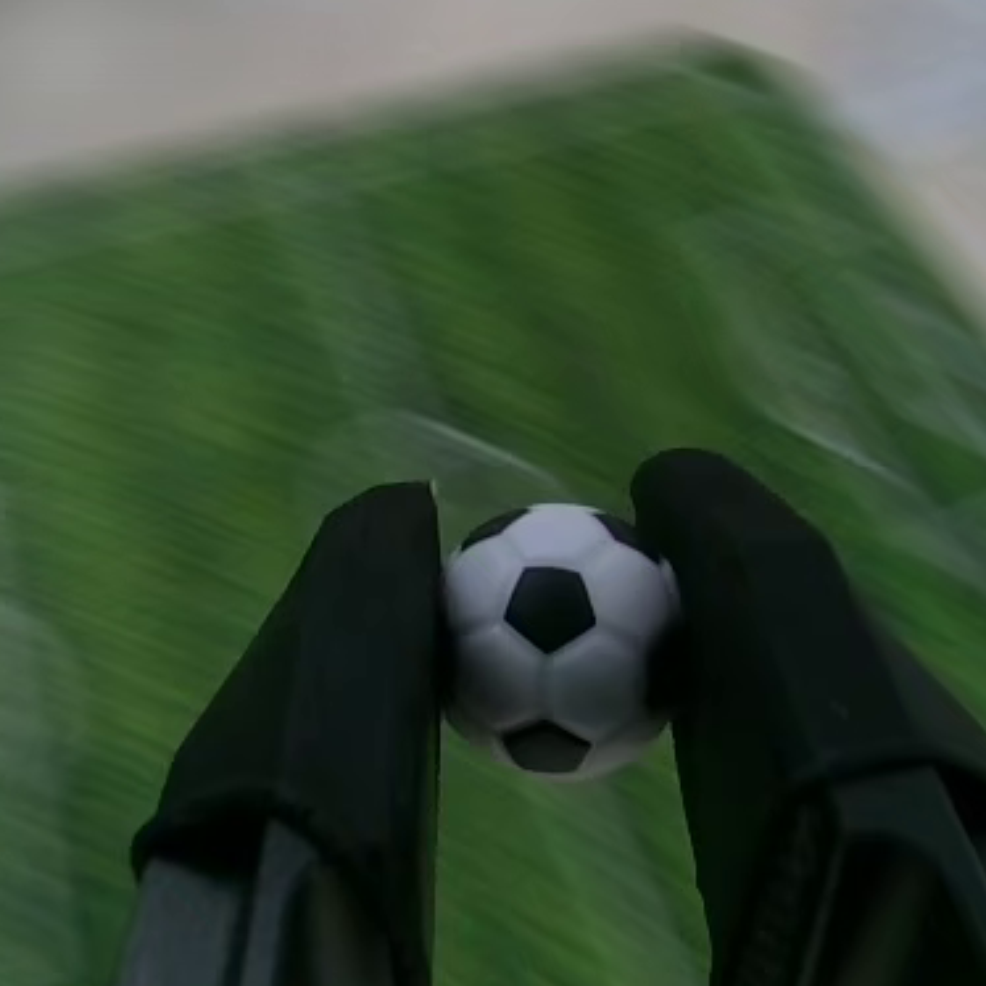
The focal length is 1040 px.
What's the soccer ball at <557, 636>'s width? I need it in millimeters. Just about 17 mm.
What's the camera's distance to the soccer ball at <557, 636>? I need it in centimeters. 8.1 cm.
